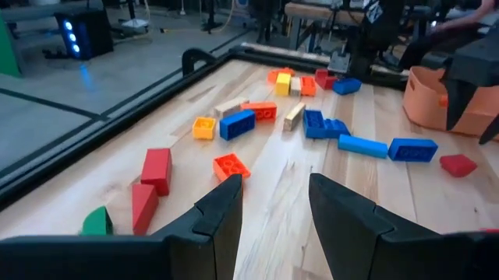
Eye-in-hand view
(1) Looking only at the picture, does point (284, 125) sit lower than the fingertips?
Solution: no
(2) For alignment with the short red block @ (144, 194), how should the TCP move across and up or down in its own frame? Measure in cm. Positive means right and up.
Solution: (-12.9, -9.4)
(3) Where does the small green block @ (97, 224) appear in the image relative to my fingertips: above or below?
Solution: below
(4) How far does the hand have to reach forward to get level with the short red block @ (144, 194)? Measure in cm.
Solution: 14.4
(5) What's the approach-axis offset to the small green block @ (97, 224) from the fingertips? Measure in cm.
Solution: 10.2
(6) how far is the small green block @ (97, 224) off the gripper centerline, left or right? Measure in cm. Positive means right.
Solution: -15.9
